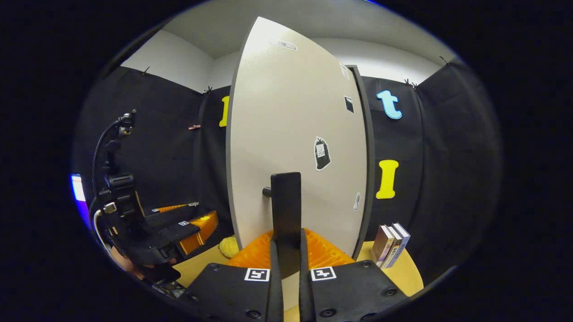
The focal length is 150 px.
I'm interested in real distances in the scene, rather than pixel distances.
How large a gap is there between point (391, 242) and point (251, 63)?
60.3 centimetres

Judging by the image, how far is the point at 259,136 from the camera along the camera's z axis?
132 millimetres

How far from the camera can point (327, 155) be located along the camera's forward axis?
19.5cm

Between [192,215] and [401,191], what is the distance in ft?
4.798

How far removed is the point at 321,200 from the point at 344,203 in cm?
7.0

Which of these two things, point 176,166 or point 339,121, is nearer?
point 339,121

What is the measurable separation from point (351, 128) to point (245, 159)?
21.4 centimetres

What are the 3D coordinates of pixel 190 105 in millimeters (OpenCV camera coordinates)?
(-806, -531, 963)

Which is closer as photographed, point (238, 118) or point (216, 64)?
point (238, 118)

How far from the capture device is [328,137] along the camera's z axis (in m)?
0.198

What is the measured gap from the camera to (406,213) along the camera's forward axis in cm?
63.1

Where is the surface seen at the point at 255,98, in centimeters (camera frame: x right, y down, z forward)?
(-3.0, -6.9, 12.9)

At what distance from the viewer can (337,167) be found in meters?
0.211

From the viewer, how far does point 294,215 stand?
0.400 ft

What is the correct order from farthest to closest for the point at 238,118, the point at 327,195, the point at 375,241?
the point at 375,241, the point at 327,195, the point at 238,118

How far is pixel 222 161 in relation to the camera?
93.4cm

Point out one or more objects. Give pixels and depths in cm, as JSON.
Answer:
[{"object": "dark upright door handle", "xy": [286, 210], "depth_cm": 11.7}]

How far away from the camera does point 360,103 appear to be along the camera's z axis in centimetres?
29.8
